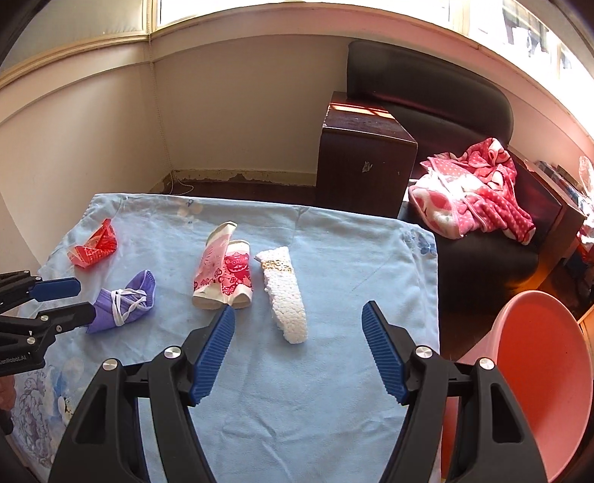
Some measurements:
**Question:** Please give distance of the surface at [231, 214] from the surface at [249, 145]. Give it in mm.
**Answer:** My estimate is 1011 mm.

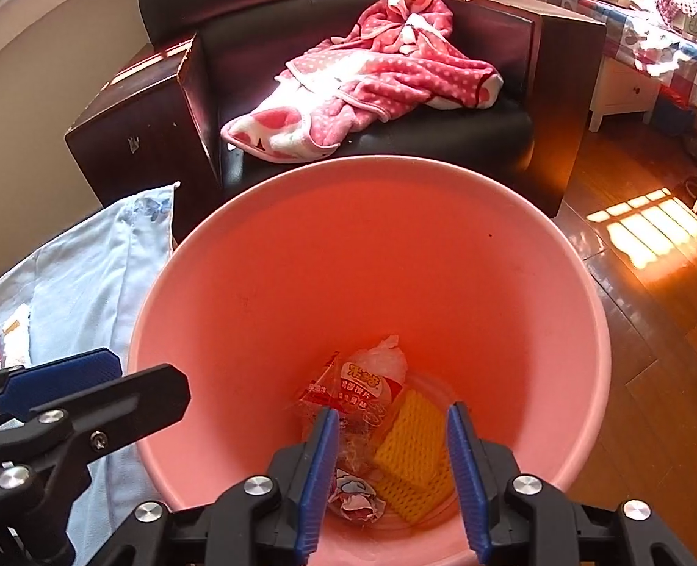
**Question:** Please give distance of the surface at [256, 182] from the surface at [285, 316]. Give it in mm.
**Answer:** My estimate is 331 mm.

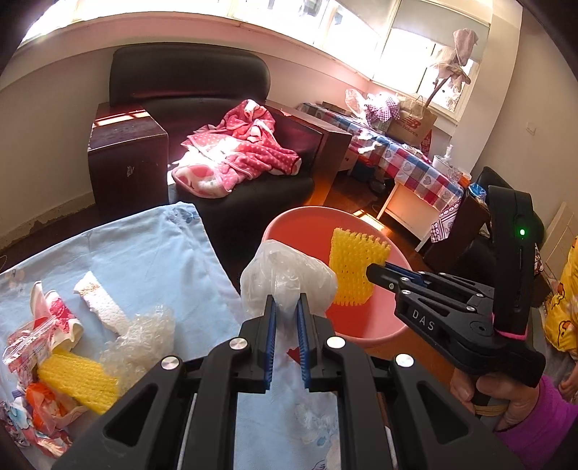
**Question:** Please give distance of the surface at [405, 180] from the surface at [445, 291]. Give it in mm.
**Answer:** My estimate is 1274 mm.

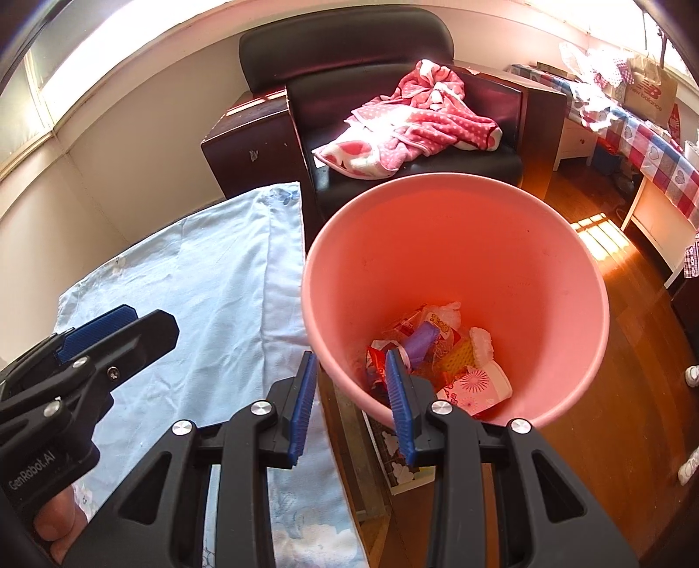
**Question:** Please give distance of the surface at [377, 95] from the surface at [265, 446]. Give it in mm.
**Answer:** My estimate is 990 mm.

